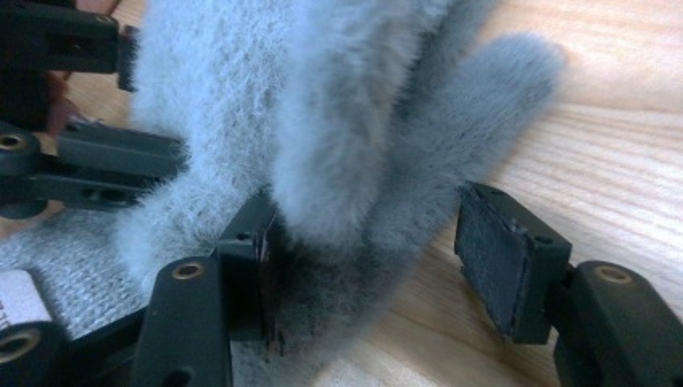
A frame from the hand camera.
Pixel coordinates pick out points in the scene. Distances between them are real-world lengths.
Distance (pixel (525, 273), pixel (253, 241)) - 5.3 cm
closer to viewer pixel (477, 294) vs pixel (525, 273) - pixel (525, 273)
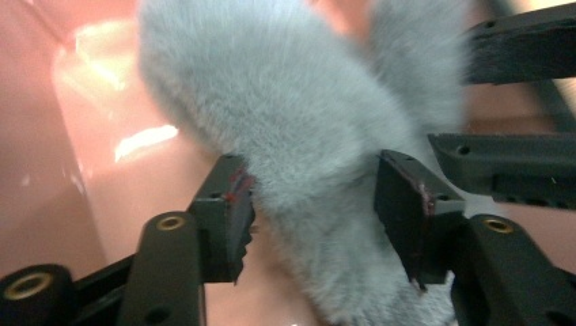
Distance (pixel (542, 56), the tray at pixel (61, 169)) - 19.7 cm
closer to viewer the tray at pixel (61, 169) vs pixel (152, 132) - the tray at pixel (61, 169)
